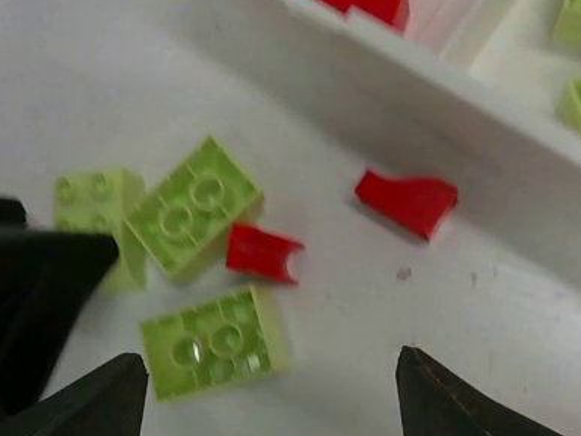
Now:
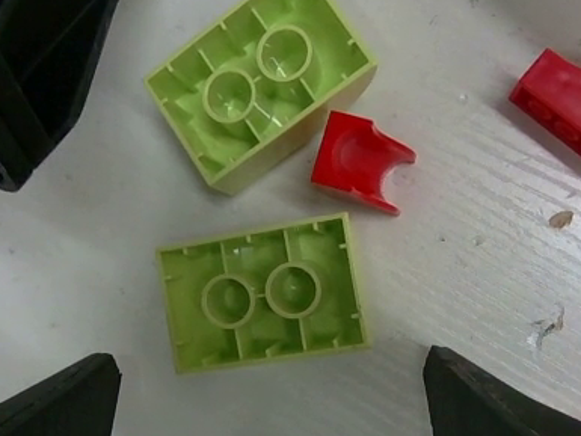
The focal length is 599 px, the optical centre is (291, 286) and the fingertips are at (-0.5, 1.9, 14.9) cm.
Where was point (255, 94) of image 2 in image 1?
[193, 218]
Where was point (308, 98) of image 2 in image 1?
[226, 217]
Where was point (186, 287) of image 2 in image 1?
[160, 346]
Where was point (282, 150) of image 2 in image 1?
[217, 251]
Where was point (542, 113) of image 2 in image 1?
[377, 209]
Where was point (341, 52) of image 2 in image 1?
[245, 186]
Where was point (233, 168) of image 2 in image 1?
[184, 265]
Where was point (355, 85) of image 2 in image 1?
[255, 205]
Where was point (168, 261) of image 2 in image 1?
[146, 331]
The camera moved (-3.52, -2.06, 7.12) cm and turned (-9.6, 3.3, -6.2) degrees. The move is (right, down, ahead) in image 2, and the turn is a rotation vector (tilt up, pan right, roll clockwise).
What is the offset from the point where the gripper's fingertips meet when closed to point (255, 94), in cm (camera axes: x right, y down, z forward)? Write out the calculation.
Match in image 1: (193, 218)
Lens distortion: small
Without the rotation = (193, 218) rotated by (9.6, -3.3, 6.2) degrees = (167, 99)
Parallax in x = 167 - 255 = -88 px
Pixels from centre = 167 - 291 = -124 px
Depth = (focal length * move right - pixels from centre * move ahead) / parallax = (599 * (-3.52) - (-124) * 7.12) / (-88) = (-2108.48 - (-882.88)) / (-88) = -1225.6 / (-88) = 13.9 cm
Right of the camera = (x - centre x) * depth / focal length = (255 - 291) * 13.9 / 599 = -0.8 cm
Down from the camera = (y - centre y) * depth / focal length = (94 - 286) * 13.9 / 599 = -4.5 cm
Offset = (right, down, depth) - fingertips = (-0.8, -4.5, 13.9) - (-0.5, 1.9, 14.9) = (-0.3, -6.4, -1.0) cm
Between the fingers? no
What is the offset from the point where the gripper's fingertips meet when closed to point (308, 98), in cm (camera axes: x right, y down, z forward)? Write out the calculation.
Match in image 1: (226, 217)
Lens distortion: small
Without the rotation = (226, 217) rotated by (9.6, -3.3, 6.2) degrees = (202, 103)
Parallax in x = 202 - 308 = -106 px
Pixels from centre = 202 - 291 = -89 px
Depth = (focal length * move right - pixels from centre * move ahead) / parallax = (599 * (-3.52) - (-89) * 7.12) / (-106) = (-2108.48 - (-633.68)) / (-106) = -1474.8 / (-106) = 13.9 cm
Right of the camera = (x - centre x) * depth / focal length = (308 - 291) * 13.9 / 599 = 0.4 cm
Down from the camera = (y - centre y) * depth / focal length = (98 - 286) * 13.9 / 599 = -4.4 cm
Offset = (right, down, depth) - fingertips = (0.4, -4.4, 13.9) - (-0.5, 1.9, 14.9) = (0.9, -6.3, -1.0) cm
Between the fingers? no
